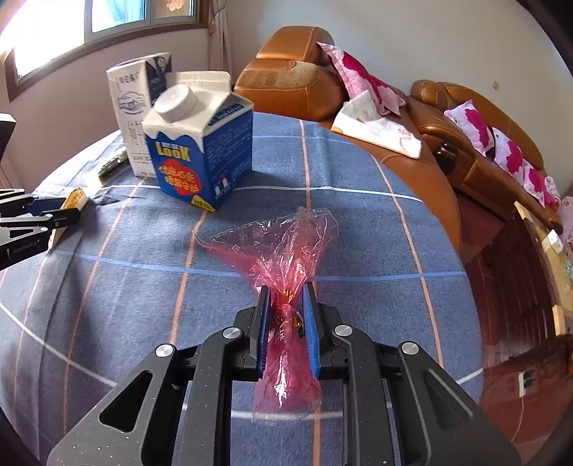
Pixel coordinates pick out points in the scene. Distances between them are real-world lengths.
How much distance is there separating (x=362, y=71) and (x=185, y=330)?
1329 mm

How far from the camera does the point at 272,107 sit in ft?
2.688

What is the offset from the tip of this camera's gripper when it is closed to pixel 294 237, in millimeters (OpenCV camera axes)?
(6, -35, 3)

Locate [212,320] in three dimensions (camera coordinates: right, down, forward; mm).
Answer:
(-45, 54, 127)

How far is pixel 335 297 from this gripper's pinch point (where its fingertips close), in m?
0.037

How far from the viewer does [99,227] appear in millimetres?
160

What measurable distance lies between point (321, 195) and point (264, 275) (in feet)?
0.354

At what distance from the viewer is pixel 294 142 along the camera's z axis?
9.96 inches

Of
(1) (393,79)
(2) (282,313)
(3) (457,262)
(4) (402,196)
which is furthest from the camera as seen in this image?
(1) (393,79)

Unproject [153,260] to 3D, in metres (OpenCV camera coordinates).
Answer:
(-0.100, 0.019, 0.149)

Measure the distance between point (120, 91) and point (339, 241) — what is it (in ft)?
0.790

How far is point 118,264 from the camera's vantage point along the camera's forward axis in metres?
0.142

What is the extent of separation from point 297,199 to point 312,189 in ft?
0.071

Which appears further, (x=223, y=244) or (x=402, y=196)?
(x=402, y=196)

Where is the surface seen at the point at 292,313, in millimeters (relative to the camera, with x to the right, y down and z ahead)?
(4, 40, 109)

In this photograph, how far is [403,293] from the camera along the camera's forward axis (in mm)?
143

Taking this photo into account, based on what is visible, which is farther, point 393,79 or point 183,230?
point 393,79

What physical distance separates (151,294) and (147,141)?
5.01 inches

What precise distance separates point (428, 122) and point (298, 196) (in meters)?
1.512

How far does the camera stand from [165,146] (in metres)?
0.150

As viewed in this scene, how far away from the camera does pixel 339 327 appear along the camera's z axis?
78 millimetres

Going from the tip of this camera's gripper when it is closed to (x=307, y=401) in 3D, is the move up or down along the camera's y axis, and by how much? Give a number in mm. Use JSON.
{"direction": "down", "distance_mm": 56}

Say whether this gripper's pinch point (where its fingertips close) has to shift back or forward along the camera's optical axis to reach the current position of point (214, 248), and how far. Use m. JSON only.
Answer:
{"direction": "forward", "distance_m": 0.020}

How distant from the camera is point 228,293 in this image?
5.52 inches

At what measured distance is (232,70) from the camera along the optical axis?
1.874m

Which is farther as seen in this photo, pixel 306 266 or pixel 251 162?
pixel 251 162

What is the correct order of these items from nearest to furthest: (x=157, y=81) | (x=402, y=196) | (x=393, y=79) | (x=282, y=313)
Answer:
(x=282, y=313), (x=157, y=81), (x=402, y=196), (x=393, y=79)
